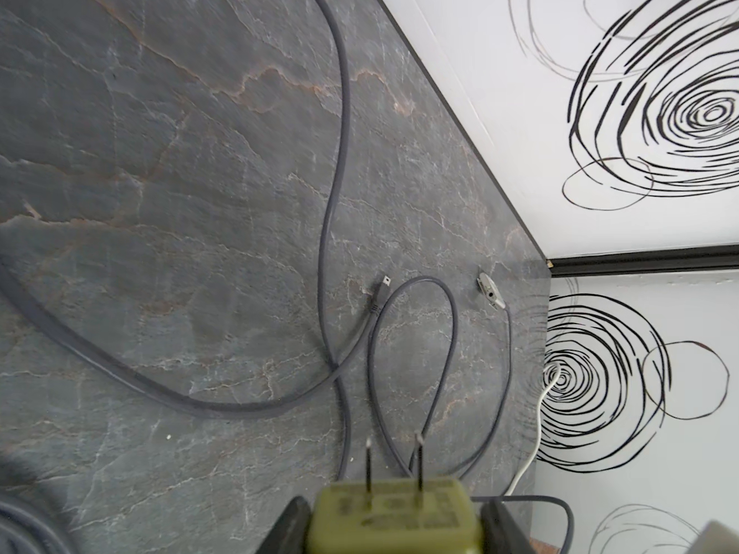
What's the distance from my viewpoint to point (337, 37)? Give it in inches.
11.5 in
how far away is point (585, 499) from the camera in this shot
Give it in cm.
59.0 cm
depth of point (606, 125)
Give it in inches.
17.3 in
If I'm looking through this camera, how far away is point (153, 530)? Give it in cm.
17.9 cm
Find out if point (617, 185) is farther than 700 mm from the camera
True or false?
false
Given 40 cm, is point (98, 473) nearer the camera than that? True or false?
true
